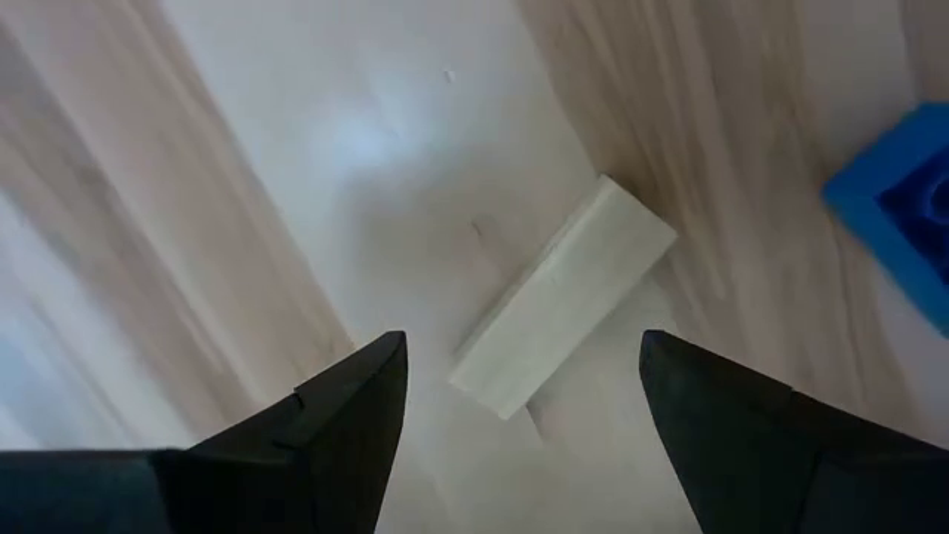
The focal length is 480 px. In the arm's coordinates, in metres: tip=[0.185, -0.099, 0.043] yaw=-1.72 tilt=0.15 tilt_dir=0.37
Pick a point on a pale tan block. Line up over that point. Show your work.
Pale tan block: at (564, 297)
Going straight down, the gripper lands at: (522, 306)
Gap right in the picture ≈ 0.013 m
Gap up in the picture ≈ 0.003 m
Picture right, in the arm's axes = (cos(yaw), sin(yaw)) = (cos(-1.72), sin(-1.72)) = (-0.149, -0.989)
Picture up, in the arm's axes = (-sin(yaw), cos(yaw)) = (0.989, -0.149)
Move = gap right * picture right + gap up * picture up = 0.013 * (-0.149, -0.989) + 0.003 * (0.989, -0.149) = (0.001, -0.013) m
New position = tip + move = (0.185, -0.099) + (0.001, -0.013) = (0.186, -0.112) m
Distance to move = sqrt(0.001^2 + (-0.013)^2) = 0.013 m
Lined up before the move (within 0.02 m)? 0.013 < 0.02, so yes
